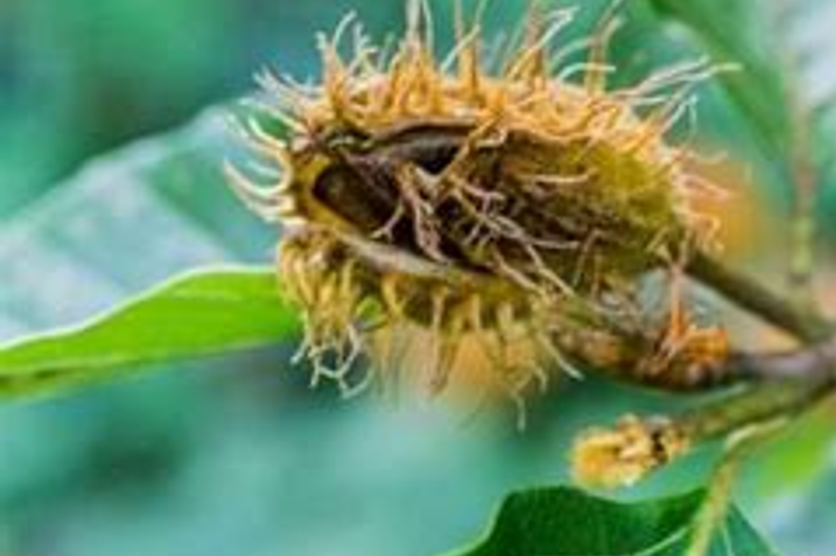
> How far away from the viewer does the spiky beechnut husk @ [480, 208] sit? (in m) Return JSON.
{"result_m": 0.19}
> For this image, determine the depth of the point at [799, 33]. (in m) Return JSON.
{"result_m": 0.24}
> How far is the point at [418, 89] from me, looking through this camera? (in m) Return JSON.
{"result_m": 0.19}
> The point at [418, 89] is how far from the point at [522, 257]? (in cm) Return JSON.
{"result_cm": 1}
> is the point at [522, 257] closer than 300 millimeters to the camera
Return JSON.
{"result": true}
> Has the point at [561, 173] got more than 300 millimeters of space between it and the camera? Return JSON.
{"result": false}
